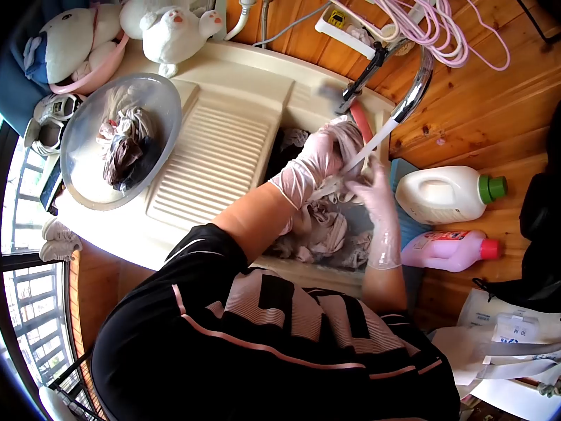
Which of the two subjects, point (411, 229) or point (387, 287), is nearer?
point (387, 287)

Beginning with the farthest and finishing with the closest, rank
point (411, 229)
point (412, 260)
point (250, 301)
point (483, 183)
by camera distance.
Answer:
point (411, 229), point (412, 260), point (483, 183), point (250, 301)

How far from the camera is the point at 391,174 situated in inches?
19.80

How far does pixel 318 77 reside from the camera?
514 mm

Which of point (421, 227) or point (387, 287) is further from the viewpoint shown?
point (421, 227)

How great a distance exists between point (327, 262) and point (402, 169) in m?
0.34

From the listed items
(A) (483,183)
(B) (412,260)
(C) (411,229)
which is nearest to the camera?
(A) (483,183)

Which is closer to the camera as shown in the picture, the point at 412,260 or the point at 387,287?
the point at 387,287

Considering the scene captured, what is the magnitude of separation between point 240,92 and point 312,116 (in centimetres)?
20.6

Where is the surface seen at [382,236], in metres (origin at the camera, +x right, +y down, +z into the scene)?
(0.191, 0.050, 0.373)

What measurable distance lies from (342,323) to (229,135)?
18.09 inches

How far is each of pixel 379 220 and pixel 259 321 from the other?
298mm

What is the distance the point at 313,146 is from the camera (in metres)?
0.36

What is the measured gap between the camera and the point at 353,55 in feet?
1.39

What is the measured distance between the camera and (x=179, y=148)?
0.47 metres

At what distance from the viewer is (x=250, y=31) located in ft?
1.39

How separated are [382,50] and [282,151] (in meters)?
0.38

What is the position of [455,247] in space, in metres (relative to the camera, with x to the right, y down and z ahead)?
(0.357, 0.078, 0.331)

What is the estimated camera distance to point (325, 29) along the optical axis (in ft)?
0.96

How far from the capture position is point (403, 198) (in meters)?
0.45

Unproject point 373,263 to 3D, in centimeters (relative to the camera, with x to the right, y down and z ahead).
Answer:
(18.0, 10.5, 38.3)

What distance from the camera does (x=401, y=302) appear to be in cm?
31.9

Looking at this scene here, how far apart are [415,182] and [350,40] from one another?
12.72 inches
